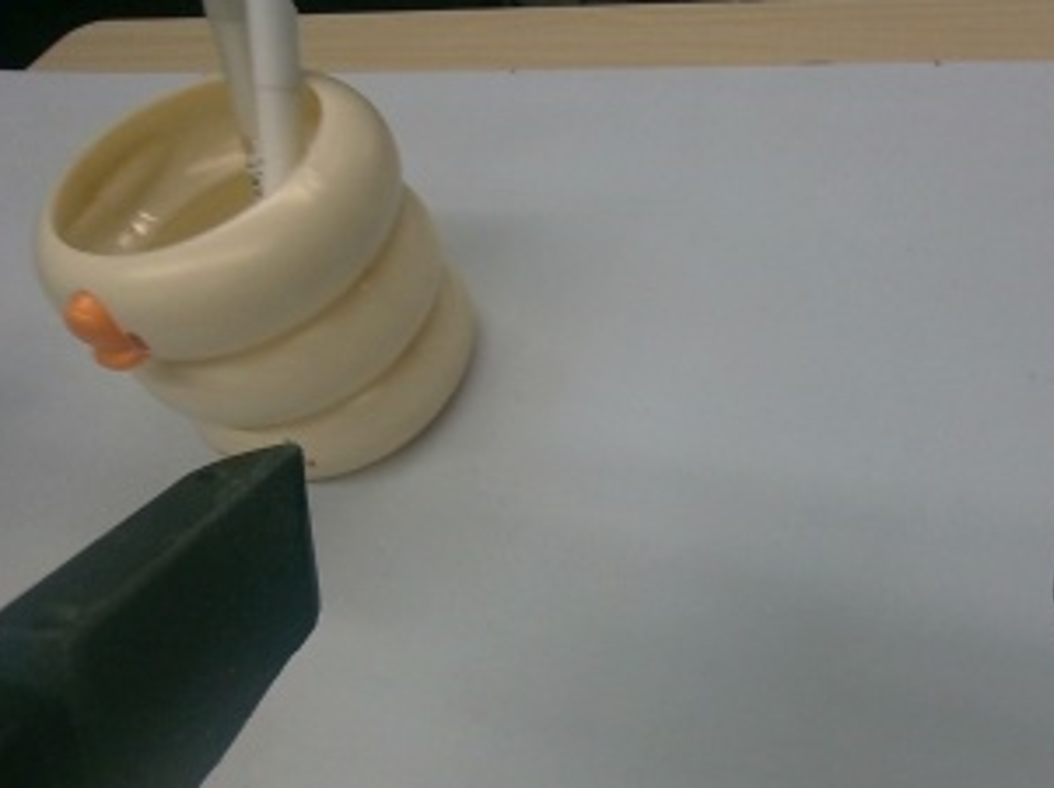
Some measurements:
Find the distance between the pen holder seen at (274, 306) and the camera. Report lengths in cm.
19.1
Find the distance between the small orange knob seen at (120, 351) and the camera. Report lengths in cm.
19.0
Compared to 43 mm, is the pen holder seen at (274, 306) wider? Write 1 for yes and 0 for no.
1
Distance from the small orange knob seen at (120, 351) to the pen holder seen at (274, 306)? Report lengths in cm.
4.1
